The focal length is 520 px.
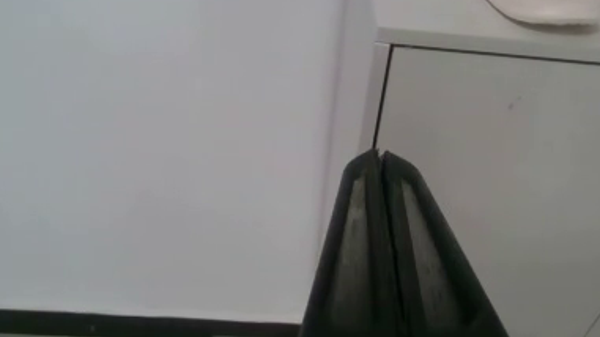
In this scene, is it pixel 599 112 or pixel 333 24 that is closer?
pixel 599 112

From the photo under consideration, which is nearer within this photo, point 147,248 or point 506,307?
point 506,307

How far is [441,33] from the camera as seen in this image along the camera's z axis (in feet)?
0.680

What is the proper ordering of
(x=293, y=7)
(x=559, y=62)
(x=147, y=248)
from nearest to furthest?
(x=559, y=62) < (x=293, y=7) < (x=147, y=248)

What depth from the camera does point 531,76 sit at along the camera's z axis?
220 mm

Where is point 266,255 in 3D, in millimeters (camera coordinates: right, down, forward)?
(-37, 98, 570)

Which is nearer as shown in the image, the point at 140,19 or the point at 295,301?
the point at 140,19

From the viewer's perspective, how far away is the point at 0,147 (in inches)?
19.38

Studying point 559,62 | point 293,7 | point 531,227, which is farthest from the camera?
point 293,7

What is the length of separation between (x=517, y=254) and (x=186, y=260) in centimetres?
38.9

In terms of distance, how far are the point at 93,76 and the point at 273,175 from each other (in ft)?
0.593

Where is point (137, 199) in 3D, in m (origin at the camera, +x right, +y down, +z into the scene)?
(-0.164, 0.032, 0.525)

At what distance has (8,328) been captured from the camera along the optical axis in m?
0.639

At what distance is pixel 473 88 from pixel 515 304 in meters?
0.170

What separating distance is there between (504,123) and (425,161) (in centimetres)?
4.1

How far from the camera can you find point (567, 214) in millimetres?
270

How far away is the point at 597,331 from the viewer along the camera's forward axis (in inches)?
13.26

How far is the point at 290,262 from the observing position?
0.575m

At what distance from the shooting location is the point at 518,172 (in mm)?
252

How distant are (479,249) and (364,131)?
0.110 meters

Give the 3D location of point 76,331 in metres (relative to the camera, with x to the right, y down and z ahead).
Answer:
(-0.280, 0.204, 0.642)

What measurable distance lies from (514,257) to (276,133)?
0.252 metres

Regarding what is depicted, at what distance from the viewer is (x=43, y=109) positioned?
468 mm
